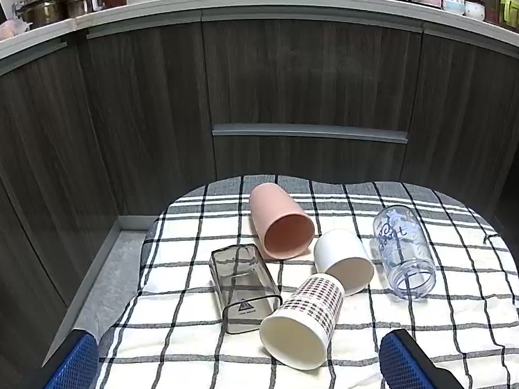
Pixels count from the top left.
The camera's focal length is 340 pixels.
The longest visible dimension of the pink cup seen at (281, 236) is 11.5 centimetres.
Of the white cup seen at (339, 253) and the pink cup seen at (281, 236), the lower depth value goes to the white cup.
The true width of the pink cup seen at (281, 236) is 6.5 centimetres.
